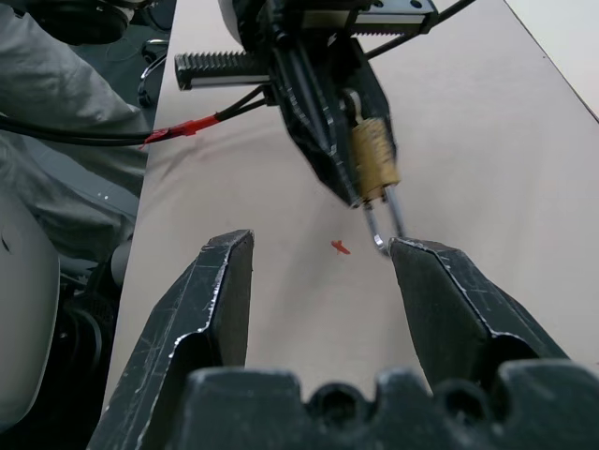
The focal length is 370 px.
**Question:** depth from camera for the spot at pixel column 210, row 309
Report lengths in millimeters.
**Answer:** It's roughly 64 millimeters from the lens.

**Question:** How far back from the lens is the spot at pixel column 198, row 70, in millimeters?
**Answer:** Its depth is about 158 millimeters.

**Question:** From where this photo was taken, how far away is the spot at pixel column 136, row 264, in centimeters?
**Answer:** Maybe 28.0 centimeters.

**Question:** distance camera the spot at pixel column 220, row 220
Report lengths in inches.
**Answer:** 11.0 inches, roughly.

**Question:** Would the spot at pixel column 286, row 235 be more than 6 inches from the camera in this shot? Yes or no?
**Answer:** yes

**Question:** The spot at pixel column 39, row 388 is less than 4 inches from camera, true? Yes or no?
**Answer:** no

